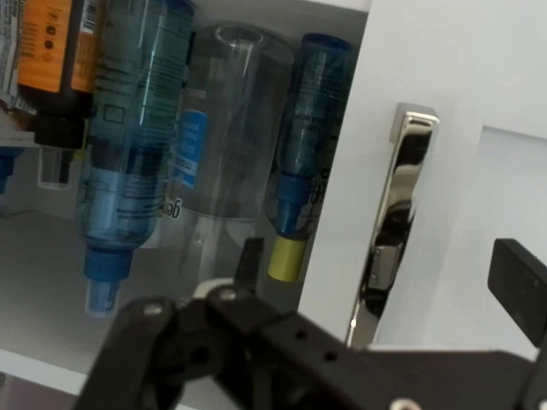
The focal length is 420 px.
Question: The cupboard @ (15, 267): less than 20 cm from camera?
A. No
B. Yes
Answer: A

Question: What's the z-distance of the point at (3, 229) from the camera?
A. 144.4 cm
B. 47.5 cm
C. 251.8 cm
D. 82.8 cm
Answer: B

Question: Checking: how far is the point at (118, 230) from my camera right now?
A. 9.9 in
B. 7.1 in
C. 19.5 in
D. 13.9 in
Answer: A

